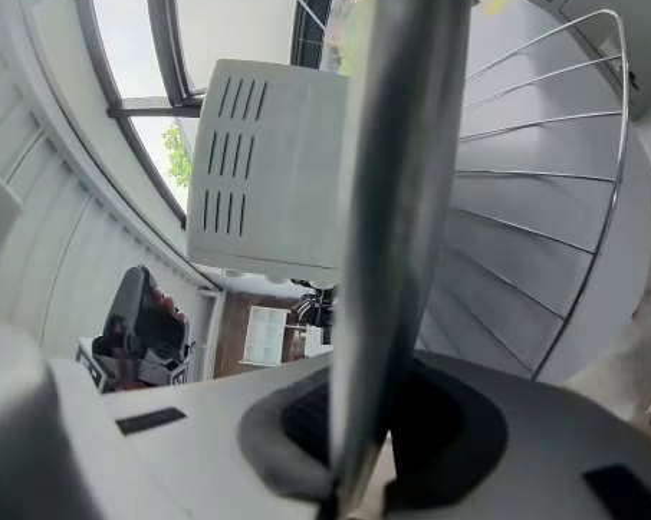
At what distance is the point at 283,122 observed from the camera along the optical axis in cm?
21.7

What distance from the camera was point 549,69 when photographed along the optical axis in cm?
5.6

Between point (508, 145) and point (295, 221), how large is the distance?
219 mm

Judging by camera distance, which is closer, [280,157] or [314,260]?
[280,157]

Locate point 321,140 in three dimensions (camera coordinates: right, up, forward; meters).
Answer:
(-0.009, 0.132, 0.223)

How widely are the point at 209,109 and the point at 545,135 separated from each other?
31.4 centimetres

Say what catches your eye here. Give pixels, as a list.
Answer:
- round white stand (638, 236)
- wire rack (541, 174)
- tray (401, 135)

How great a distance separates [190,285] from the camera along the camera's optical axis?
11.686 ft

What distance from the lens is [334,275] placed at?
0.27m

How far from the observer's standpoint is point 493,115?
0.11m

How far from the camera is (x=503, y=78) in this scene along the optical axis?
0.09 m

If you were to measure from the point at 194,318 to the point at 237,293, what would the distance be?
0.92m

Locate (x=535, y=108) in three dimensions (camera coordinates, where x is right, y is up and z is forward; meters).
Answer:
(0.124, 0.094, 0.074)

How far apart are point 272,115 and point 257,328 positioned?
433.6 centimetres

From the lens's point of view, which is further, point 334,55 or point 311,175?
point 334,55

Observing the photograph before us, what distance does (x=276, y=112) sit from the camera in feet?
0.70

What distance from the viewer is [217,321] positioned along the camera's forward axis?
4041mm

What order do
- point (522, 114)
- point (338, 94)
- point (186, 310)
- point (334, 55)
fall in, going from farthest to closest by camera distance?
point (186, 310) → point (334, 55) → point (338, 94) → point (522, 114)
